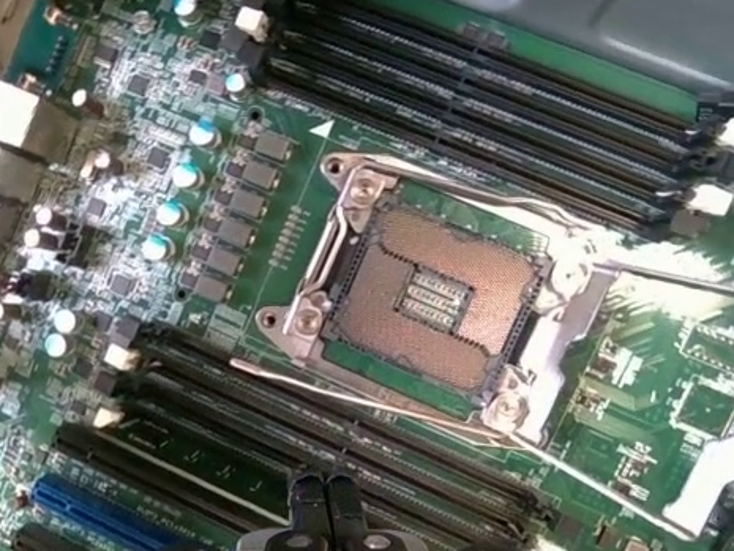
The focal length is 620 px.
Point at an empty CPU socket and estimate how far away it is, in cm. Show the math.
Position in the image: (430, 292)
Opposite edges: (349, 264), (516, 331)
Apparent size = sqrt((516 - 349)^2 + (331 - 264)^2) = 180 px
True size ≈ 5.8 cm
Distance from the camera = focal length * true size / apparent size = 620 * 5.8 / 180 = 20.0 cm
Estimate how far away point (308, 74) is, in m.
0.207
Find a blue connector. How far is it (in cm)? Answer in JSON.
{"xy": [98, 515], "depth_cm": 21.3}
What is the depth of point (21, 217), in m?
0.225
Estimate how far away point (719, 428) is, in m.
0.192
